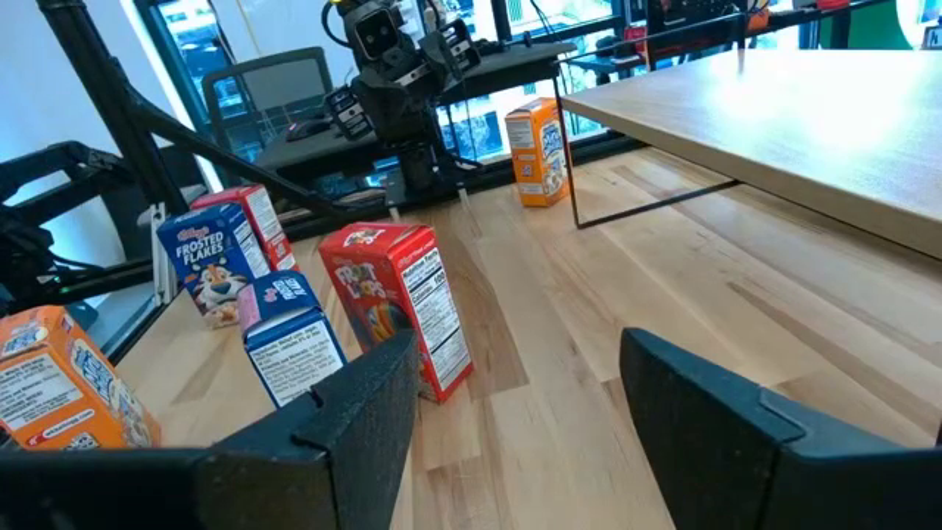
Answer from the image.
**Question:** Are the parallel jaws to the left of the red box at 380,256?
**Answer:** No.

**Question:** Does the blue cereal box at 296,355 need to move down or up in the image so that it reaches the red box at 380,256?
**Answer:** Up.

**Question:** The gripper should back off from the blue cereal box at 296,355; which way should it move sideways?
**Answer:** Right.

